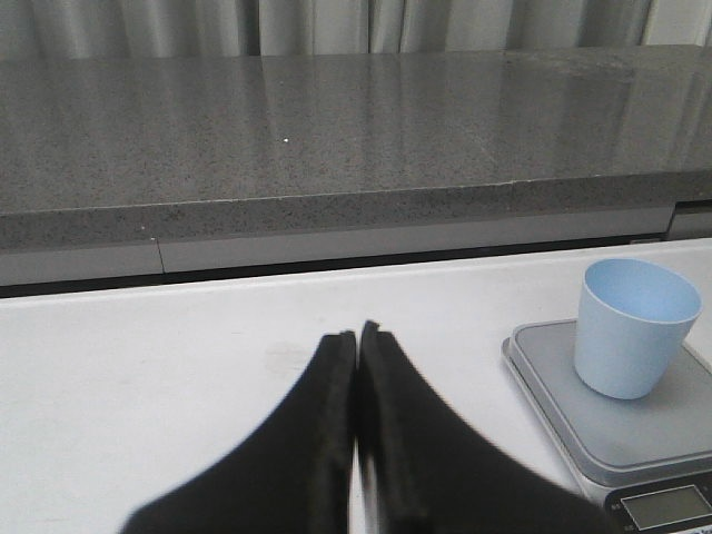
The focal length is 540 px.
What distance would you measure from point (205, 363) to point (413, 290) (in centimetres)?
22.1

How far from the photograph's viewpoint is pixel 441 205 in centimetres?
57.9

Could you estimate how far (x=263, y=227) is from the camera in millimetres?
561

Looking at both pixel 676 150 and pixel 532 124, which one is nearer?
pixel 676 150

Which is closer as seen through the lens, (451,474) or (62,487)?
(451,474)

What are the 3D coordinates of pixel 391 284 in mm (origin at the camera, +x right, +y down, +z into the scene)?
(37, 45, 584)

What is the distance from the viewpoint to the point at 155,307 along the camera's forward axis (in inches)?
21.48

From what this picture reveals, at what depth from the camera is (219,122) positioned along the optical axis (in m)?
0.73

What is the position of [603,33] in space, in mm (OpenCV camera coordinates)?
(528, -446, 1178)

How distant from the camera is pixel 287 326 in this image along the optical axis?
0.52 meters

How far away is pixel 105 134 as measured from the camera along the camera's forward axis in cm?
68.9

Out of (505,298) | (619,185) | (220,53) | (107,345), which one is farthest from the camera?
(220,53)

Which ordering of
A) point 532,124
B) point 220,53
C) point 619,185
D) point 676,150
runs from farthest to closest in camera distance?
point 220,53 > point 532,124 > point 676,150 > point 619,185

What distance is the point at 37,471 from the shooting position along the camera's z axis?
0.39 meters

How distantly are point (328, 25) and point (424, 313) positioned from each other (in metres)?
0.73

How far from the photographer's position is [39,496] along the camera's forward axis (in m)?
0.37

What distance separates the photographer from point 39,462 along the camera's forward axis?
0.40 metres

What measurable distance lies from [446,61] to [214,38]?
17.64 inches

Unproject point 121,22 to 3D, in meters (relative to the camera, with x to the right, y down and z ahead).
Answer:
(-0.445, -0.416, 1.042)

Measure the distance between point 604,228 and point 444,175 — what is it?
0.21m

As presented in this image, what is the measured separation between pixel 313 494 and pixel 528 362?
1.332 feet
